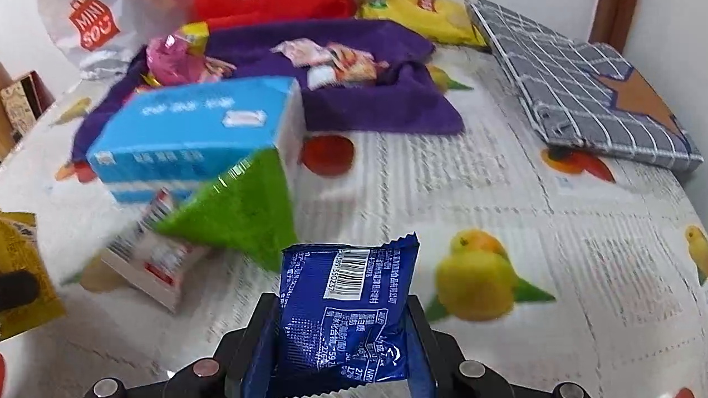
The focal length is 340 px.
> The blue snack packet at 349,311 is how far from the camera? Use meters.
0.103 meters.
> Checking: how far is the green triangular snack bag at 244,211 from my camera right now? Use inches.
6.9 inches.
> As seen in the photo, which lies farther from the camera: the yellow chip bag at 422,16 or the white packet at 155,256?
The yellow chip bag.
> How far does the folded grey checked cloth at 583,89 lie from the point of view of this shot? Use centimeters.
30.8 centimeters.
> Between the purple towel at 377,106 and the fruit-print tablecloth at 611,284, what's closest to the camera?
The fruit-print tablecloth.
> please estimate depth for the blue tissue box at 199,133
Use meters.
0.201 meters.
